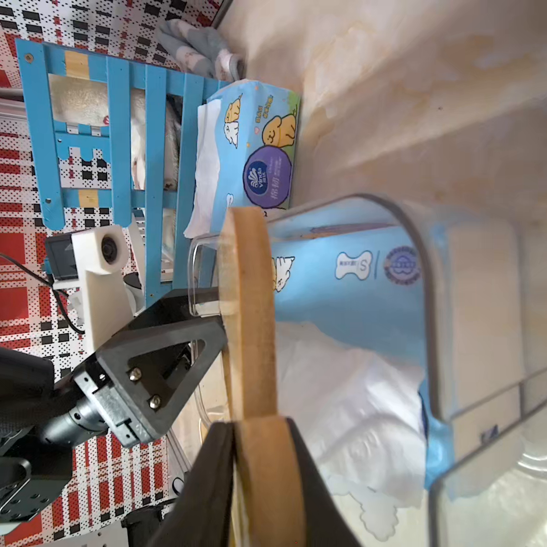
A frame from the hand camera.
Q: Compute the lateral displacement of the blue crib at [43, 59] from the center of the fingertips.
A: About 7.4 in left.
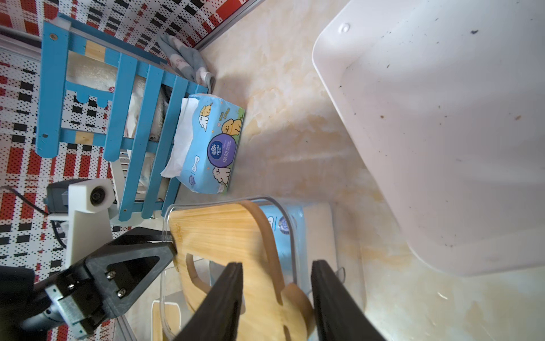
Q: Compute the lateral displacement of the boxed light-blue tissue pack at [207, 136] from the center of the fingertips.
A: About 3.9 in left.
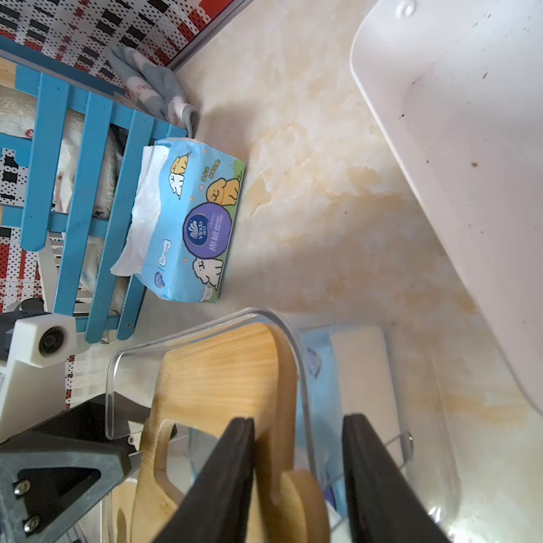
Q: Compute the lateral displacement of the boxed light-blue tissue pack at [184, 210] from the center of the fingertips.
A: About 3.9 in left.
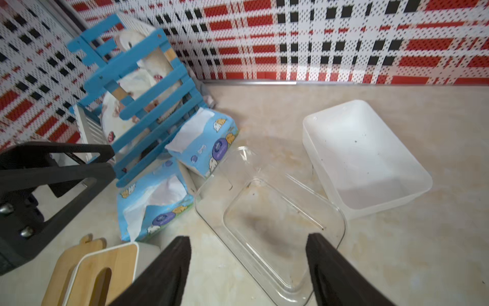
Q: Compute the lateral displacement of the tissue box at [201, 156] from the center of the fingertips.
A: About 3.8 in left.
